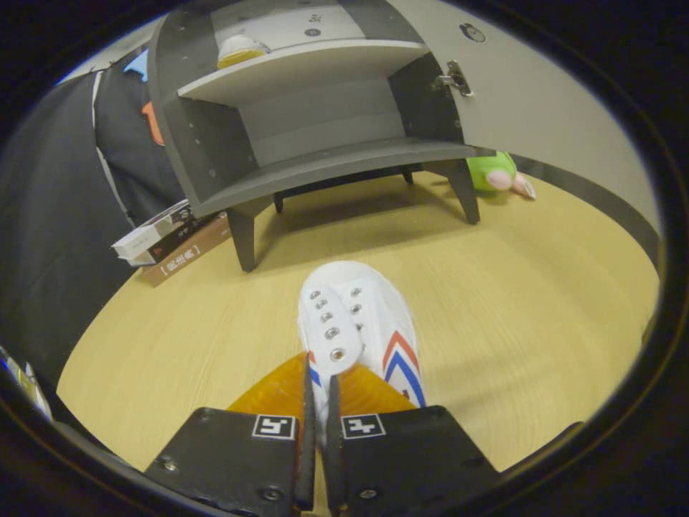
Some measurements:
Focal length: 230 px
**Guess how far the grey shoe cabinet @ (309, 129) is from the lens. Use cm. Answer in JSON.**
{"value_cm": 40.8}

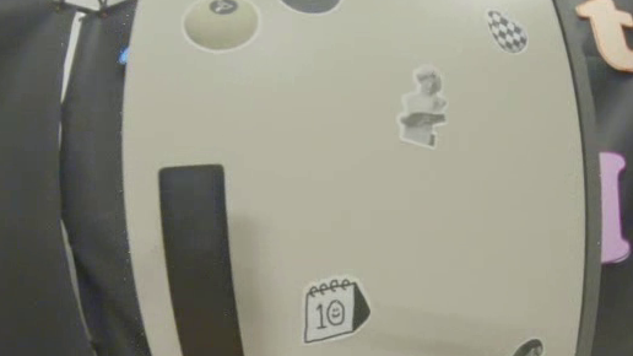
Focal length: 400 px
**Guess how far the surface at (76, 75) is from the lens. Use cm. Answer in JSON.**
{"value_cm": 101.6}

